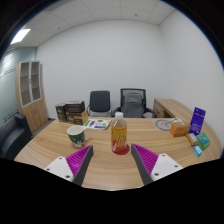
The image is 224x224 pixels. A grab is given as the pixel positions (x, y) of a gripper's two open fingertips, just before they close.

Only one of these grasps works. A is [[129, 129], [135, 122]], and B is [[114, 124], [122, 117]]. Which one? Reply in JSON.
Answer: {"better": "B", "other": "misses"}

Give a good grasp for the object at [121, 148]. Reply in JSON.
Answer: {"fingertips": [[112, 119], [126, 121]]}

